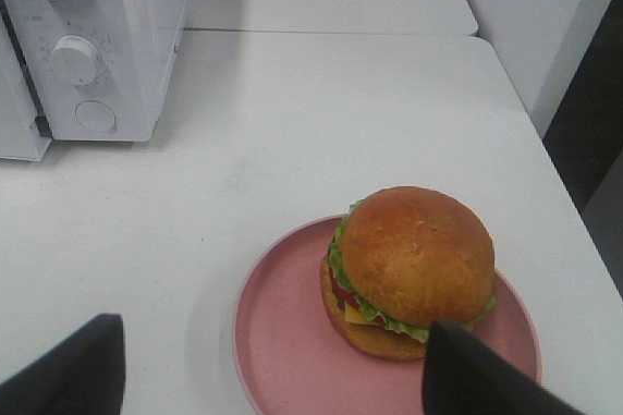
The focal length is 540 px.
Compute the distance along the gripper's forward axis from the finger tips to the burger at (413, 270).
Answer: Roughly 17.7 centimeters.
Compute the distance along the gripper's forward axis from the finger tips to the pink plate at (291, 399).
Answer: Roughly 17.9 centimeters.
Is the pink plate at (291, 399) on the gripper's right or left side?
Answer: Confirmed: right.
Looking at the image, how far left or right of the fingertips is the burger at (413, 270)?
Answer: Roughly 8.0 centimeters right for the burger at (413, 270).
